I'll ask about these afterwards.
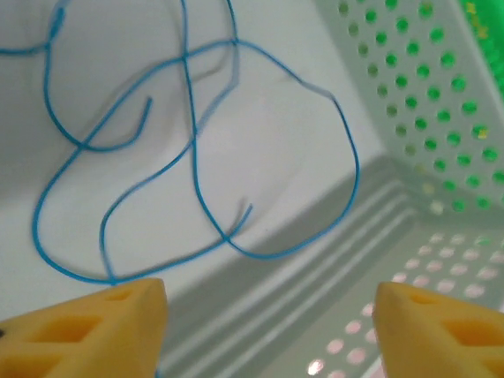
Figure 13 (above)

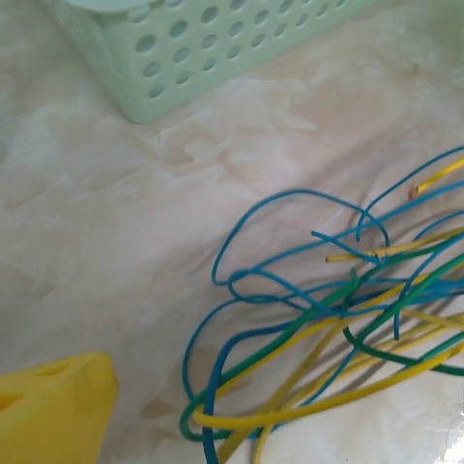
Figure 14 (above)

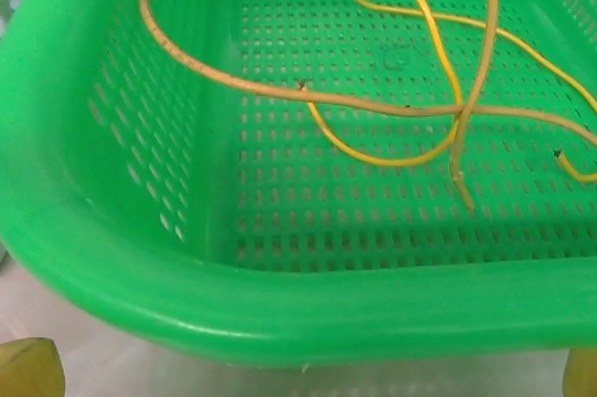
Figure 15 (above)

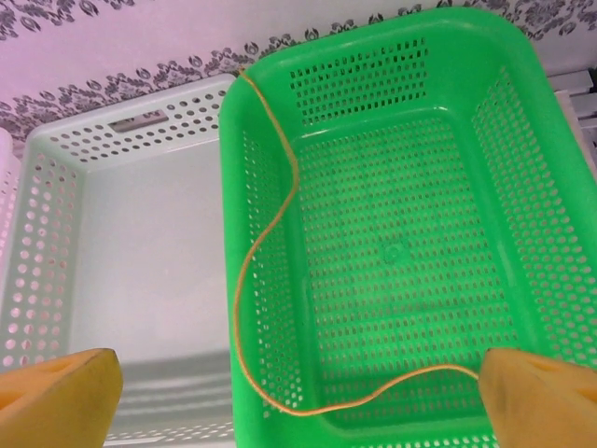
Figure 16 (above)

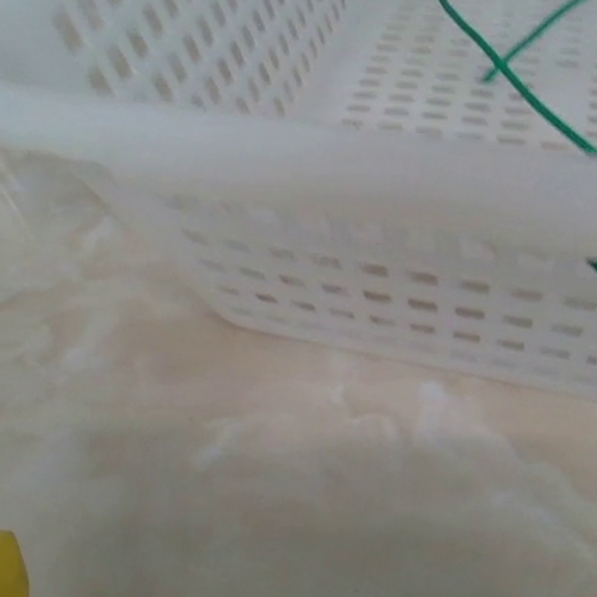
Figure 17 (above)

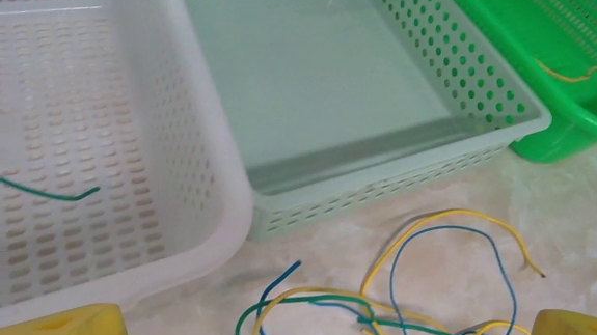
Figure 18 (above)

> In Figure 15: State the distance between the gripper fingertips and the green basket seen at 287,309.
0.6 inches
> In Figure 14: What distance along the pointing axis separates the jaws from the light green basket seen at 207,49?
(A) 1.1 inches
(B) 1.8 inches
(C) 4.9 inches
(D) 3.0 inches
C
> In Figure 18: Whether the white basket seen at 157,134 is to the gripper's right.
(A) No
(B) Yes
A
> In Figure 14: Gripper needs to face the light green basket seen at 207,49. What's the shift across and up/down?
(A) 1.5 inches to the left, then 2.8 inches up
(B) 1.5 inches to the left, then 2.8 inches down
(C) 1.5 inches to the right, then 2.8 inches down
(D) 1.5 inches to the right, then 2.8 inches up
A
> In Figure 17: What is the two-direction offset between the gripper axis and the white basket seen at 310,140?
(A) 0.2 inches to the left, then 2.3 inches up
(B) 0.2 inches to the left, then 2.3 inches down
A
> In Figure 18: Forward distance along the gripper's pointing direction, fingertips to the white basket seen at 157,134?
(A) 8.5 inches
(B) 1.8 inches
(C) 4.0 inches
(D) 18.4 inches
A
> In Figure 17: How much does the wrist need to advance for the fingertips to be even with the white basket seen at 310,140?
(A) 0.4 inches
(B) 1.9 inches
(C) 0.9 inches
C
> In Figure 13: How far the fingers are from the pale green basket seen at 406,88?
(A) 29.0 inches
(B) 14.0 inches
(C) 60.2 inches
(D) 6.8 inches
D
